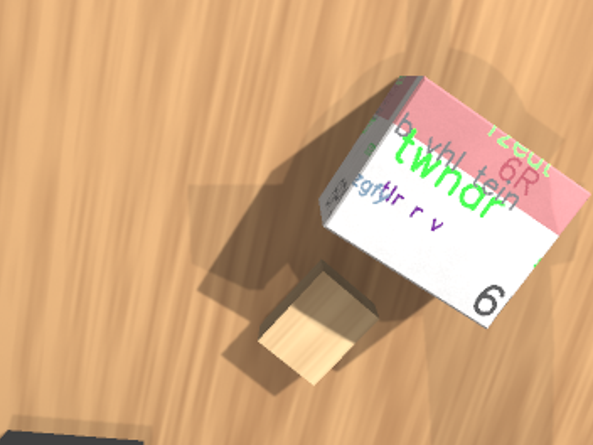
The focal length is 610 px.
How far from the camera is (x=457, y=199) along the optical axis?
0.198 meters

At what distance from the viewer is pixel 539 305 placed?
0.258m

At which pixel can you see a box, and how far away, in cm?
(448, 199), 19.8 cm

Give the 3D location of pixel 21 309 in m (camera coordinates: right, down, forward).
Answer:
(-0.115, 0.036, 0.259)

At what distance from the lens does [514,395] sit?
26.8cm

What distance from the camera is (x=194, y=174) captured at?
246mm

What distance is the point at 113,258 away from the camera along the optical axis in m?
0.254

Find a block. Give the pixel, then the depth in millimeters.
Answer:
(317, 322), 242 millimeters

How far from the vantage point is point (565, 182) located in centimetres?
19.6

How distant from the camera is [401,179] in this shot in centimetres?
19.6

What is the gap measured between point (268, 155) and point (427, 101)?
75 mm

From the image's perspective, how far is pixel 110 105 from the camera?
0.786 feet

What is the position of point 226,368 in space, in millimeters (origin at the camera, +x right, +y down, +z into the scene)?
(-30, 63, 265)
